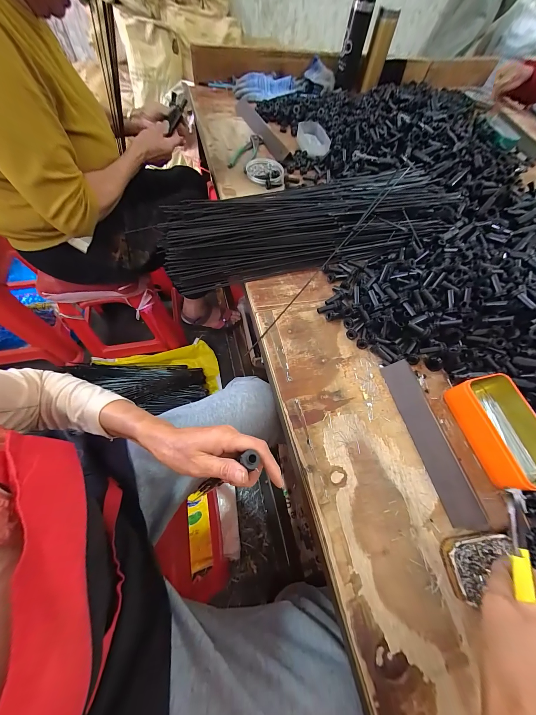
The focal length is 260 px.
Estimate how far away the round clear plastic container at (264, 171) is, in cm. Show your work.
Edges: (244, 171), (284, 171)
True span ~ 9.7 cm
Span in the image = 284 - 244 = 40 px
Depth = focal length * true span / span in the image = 260 * 9.7 / 40 = 63.0 cm
